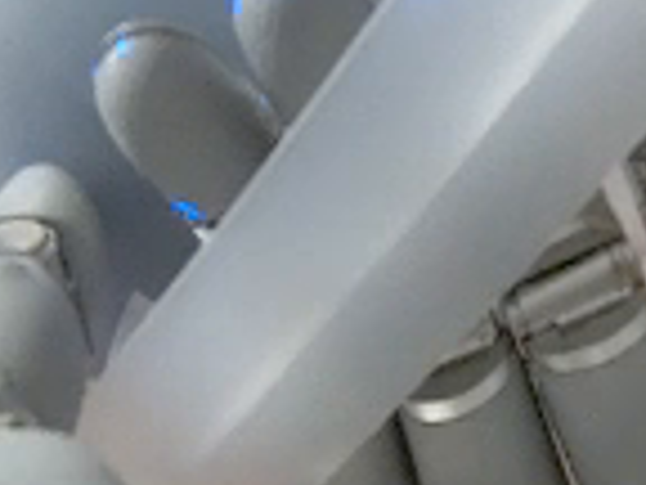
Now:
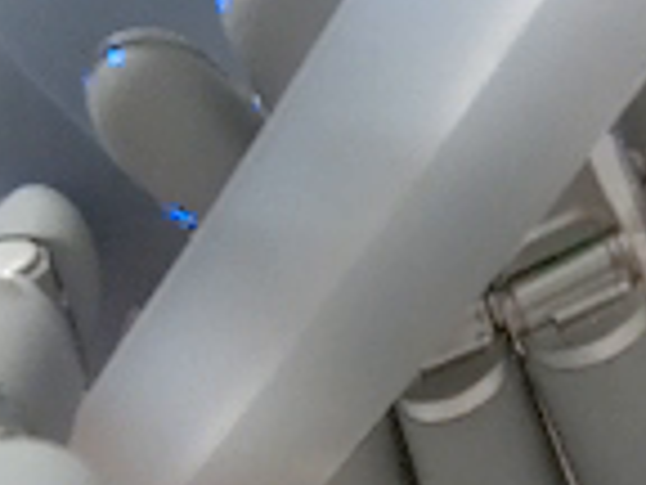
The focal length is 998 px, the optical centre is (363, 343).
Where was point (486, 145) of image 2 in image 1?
moved
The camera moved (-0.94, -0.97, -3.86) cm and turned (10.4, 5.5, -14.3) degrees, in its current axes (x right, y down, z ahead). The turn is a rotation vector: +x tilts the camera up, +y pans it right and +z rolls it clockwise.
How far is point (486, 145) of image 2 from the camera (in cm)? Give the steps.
Match in image 1: it moved, so can't triangulate
Depth by eye ≈ 9.0 cm
